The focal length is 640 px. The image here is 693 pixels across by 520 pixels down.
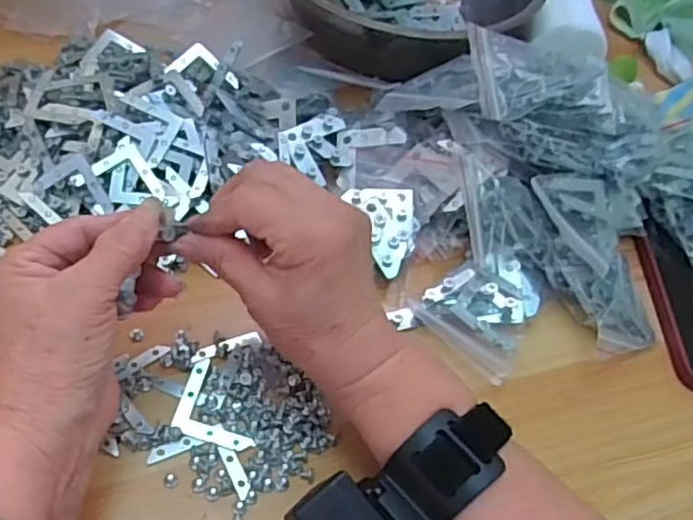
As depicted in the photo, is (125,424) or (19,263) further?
(125,424)

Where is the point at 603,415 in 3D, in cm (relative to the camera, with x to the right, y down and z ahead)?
(14.2, 9.0, 38.0)

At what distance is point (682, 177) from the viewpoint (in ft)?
1.558

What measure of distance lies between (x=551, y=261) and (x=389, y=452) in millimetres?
192

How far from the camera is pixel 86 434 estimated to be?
9.74 inches

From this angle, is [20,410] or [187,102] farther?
[187,102]

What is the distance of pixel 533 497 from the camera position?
0.890 ft

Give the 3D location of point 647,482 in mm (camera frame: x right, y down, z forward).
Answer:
(158, 122, 359)

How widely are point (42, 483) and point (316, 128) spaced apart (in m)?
0.304

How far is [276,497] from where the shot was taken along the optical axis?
30.5 centimetres

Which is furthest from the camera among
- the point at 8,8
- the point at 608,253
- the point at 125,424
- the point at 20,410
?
the point at 8,8

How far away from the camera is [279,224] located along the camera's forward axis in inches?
10.70

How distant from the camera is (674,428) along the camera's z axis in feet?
1.262

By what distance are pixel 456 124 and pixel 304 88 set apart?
4.49 inches

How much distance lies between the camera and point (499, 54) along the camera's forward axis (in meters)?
0.431

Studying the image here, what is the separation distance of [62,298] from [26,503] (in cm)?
8.0

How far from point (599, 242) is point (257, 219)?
24.2cm

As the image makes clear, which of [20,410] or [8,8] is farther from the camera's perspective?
[8,8]

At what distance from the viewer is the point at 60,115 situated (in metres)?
0.395

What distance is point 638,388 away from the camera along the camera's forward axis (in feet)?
1.310

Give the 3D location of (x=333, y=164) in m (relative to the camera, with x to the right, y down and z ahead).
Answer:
(-0.012, -0.063, 0.449)

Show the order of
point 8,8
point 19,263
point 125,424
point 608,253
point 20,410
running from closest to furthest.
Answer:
point 20,410, point 19,263, point 125,424, point 608,253, point 8,8

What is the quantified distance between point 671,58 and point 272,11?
333 millimetres
